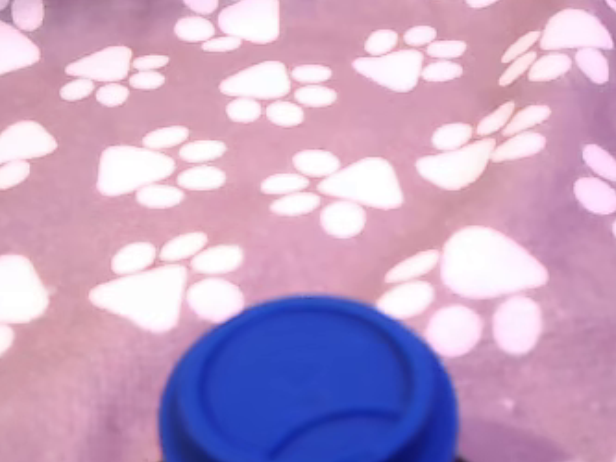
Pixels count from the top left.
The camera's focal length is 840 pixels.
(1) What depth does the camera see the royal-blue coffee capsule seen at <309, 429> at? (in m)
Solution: roughly 0.095 meters
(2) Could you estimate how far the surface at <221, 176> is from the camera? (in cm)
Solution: roughly 20.7 centimeters
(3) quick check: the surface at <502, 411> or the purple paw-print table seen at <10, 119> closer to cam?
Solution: the surface at <502, 411>
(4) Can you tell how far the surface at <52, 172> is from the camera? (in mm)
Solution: roughly 211 millimeters
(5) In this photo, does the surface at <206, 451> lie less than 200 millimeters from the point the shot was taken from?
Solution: yep
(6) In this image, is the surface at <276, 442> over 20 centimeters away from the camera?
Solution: nope
